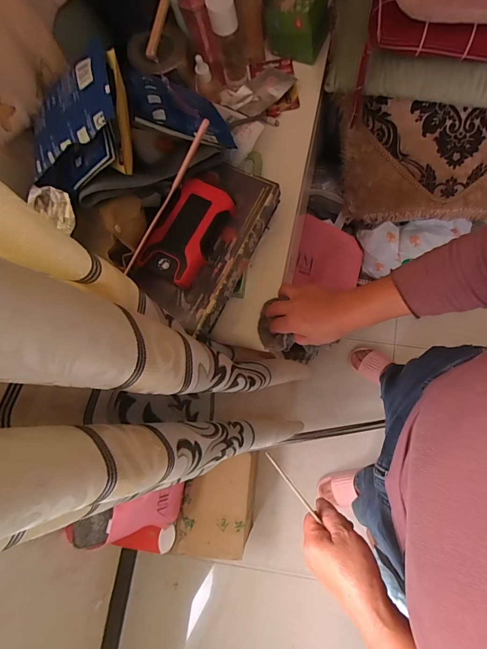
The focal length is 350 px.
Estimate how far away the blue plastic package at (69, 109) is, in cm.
44.6
